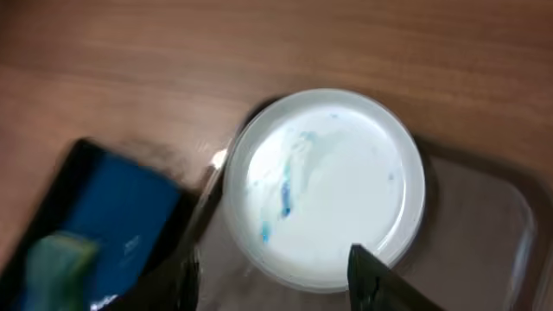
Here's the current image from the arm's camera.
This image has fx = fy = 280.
How long is a straight line from the fingertips to the plate @ (324, 187)? Answer: about 0.198 m
